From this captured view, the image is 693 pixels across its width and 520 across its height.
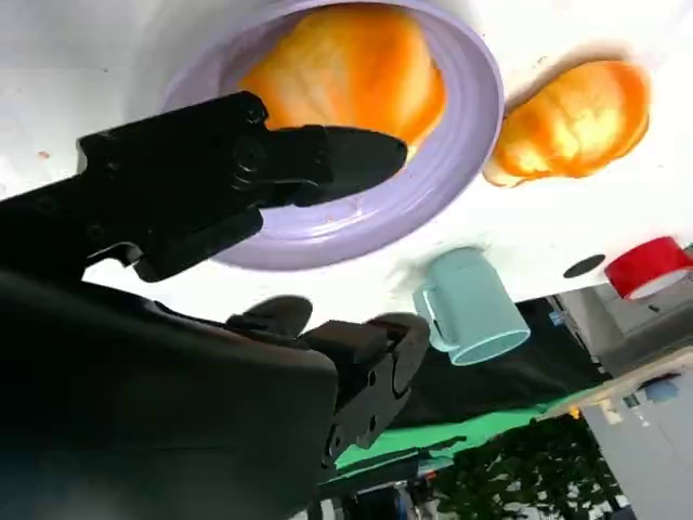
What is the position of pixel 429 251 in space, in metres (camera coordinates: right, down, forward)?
(0.076, -0.011, 0.394)

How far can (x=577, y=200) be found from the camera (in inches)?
15.18

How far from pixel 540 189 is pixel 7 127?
0.351 meters

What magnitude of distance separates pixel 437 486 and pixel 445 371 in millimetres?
2738

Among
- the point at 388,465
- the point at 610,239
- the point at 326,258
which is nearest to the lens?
the point at 326,258

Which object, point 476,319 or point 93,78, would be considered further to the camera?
point 476,319

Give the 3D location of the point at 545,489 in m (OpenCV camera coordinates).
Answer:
(1.319, 1.500, 2.796)

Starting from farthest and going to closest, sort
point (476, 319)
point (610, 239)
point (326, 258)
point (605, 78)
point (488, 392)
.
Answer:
point (488, 392)
point (610, 239)
point (476, 319)
point (326, 258)
point (605, 78)

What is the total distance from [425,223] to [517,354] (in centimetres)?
61.5

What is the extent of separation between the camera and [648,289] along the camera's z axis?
54.4cm

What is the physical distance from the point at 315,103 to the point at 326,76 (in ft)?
0.035

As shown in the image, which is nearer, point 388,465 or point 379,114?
point 379,114

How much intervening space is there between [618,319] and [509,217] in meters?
1.549

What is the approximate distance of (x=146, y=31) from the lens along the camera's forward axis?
0.545 feet

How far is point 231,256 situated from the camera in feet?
0.904

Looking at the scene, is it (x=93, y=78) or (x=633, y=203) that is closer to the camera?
(x=93, y=78)

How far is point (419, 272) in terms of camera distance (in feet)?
1.386

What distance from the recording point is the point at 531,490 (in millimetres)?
2806

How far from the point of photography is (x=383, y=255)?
373 millimetres

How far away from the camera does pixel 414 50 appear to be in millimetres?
166

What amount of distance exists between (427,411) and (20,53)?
682mm

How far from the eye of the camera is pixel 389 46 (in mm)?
162

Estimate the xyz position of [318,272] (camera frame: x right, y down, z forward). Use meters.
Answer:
(-0.024, 0.007, 0.368)
